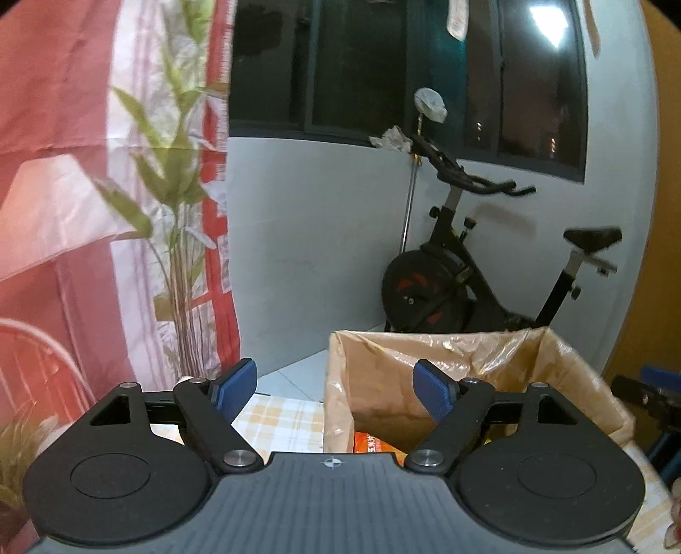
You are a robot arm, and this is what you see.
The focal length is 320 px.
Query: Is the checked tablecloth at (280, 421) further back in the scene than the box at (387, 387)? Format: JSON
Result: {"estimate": true}
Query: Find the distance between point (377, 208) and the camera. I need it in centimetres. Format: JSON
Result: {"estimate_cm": 154.9}
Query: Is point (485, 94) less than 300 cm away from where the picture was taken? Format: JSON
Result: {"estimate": true}
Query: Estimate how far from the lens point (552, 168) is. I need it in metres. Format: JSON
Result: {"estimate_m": 1.138}
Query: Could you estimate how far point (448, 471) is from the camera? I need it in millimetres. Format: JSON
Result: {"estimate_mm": 55}
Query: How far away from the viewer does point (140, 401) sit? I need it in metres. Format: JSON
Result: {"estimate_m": 0.077}
